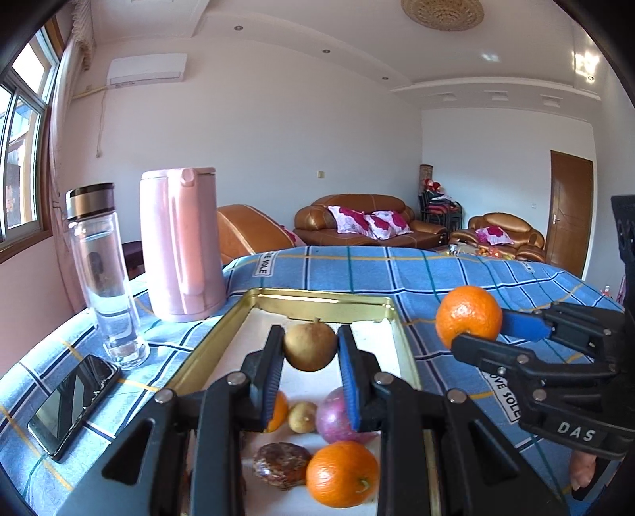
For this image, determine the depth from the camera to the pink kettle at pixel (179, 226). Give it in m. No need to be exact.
Somewhere near 0.25m.
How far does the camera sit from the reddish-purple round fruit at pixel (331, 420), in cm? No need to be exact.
About 14cm from the camera.
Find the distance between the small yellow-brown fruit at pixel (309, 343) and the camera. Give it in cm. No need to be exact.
Roughly 10cm.
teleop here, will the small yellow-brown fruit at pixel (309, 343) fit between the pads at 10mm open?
no
